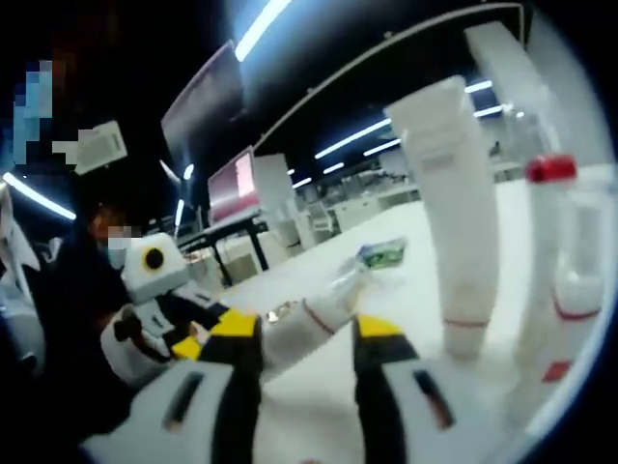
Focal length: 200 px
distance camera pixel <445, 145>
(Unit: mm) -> From where the picture was taken, pixel <445, 145> is about 84 millimeters away.
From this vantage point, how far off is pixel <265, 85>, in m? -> Pixel <265, 85> is at a depth of 2.369 meters.
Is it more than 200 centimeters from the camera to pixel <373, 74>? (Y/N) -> Y
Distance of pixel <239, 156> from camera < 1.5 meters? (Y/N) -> Y
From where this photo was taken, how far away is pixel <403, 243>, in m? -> From the lens, pixel <403, 243> is about 0.417 meters away.
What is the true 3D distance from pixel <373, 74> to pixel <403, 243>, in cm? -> From pixel <373, 74> to pixel <403, 243> it is 346.3 centimeters.
